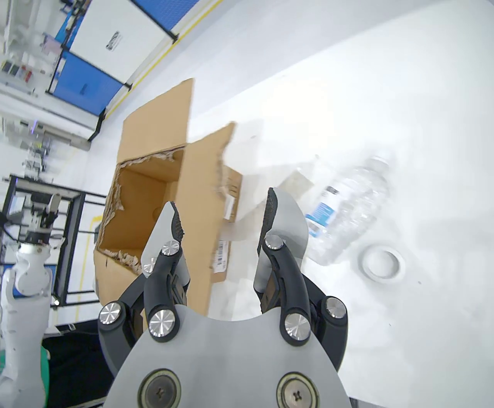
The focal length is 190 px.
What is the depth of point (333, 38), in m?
1.161
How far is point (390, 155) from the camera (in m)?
0.265
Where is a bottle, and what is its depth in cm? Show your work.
Location: (347, 207)
Edge pixels: (327, 185), (369, 226)
Size in pixels = √((369 - 327)² + (226 - 185)²) = 59 px
True size ≈ 7.8 cm
Depth = focal length · true size / size in pixels = 190 · 7.8 / 59 = 25.1 cm
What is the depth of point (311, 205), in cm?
32.1
